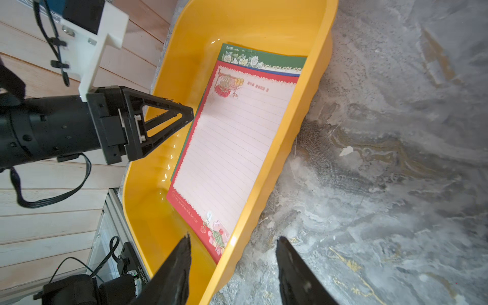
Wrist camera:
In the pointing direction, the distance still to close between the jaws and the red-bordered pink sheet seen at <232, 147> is 6 inches.
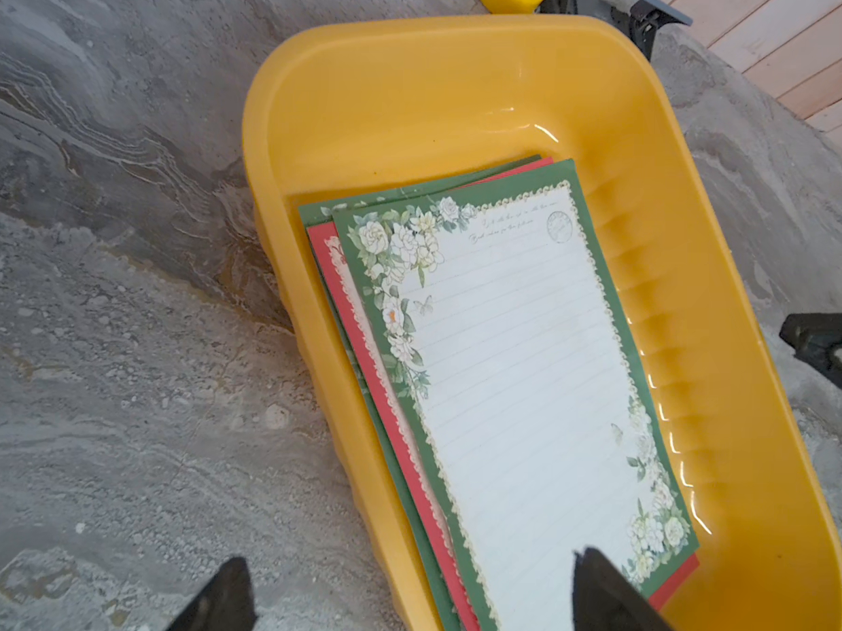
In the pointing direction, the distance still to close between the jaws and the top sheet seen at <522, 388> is 5 inches.
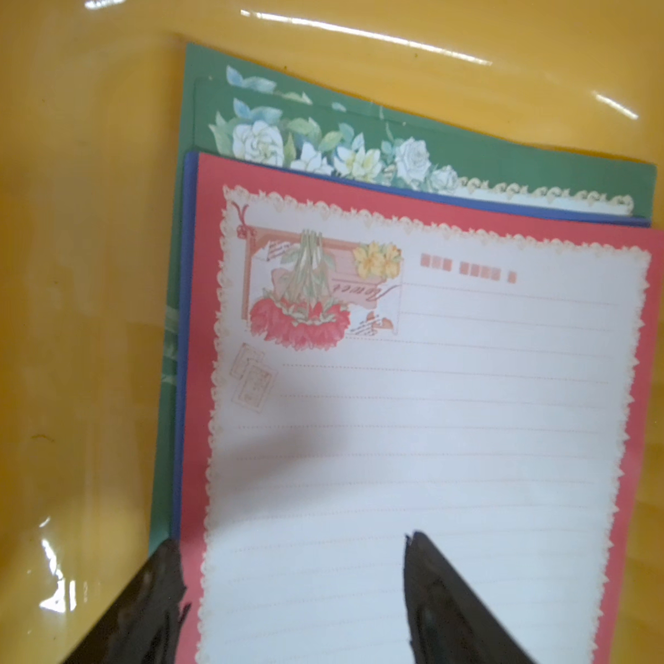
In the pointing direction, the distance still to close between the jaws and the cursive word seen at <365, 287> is 2 inches.
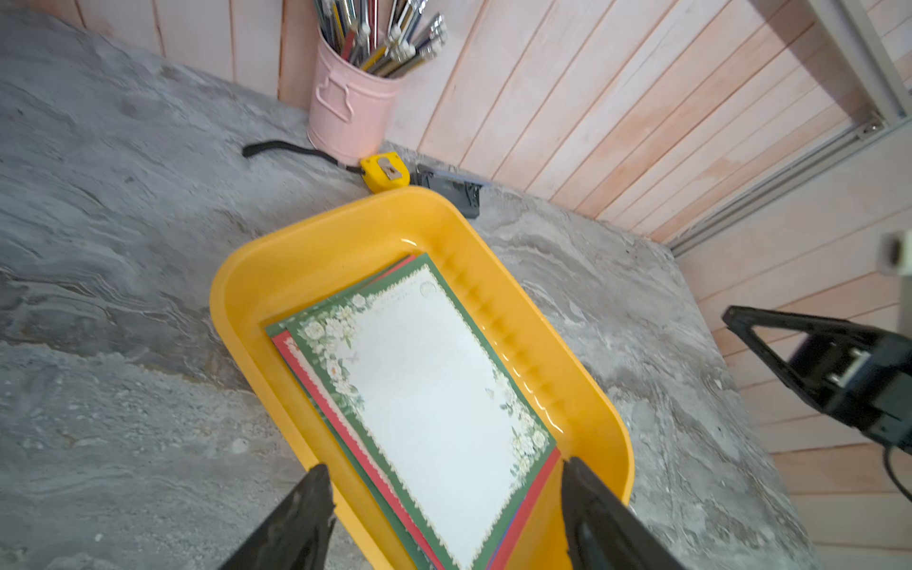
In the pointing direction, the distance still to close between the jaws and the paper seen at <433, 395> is 7 inches.
